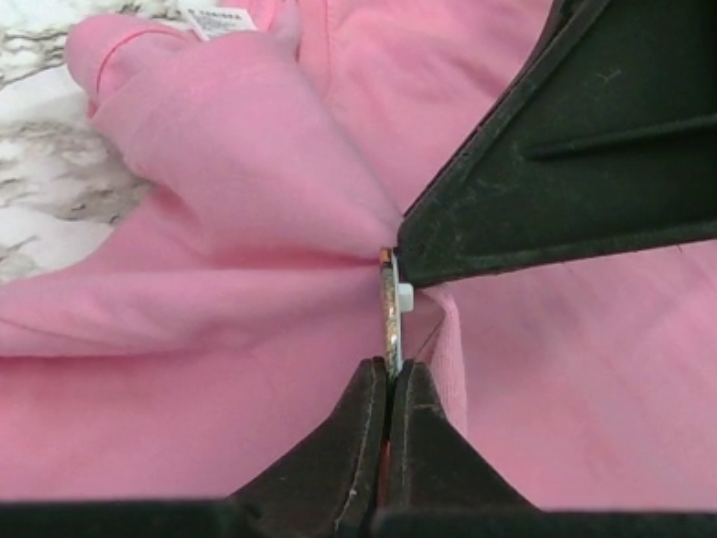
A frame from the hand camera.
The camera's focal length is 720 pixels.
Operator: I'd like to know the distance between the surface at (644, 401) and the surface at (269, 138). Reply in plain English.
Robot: The surface at (644, 401) and the surface at (269, 138) sit about 20.6cm from each other.
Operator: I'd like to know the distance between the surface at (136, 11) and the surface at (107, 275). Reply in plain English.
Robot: The surface at (136, 11) and the surface at (107, 275) sit about 15.2cm from each other.
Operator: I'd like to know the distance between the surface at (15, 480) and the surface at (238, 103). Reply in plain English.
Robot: The surface at (15, 480) and the surface at (238, 103) sit about 12.6cm from each other.
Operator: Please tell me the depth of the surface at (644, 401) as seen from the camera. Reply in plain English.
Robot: The range from the camera to the surface at (644, 401) is 30.7cm.
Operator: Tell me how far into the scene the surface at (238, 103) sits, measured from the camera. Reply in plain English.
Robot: The depth at the surface at (238, 103) is 21.1cm.
